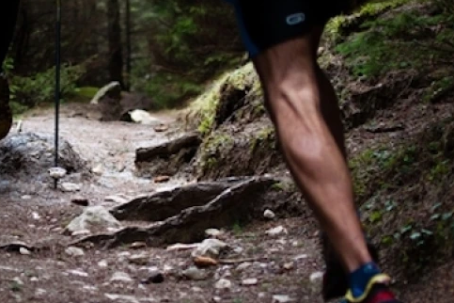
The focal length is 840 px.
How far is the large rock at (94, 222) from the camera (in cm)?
515.6
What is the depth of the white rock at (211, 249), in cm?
438.3
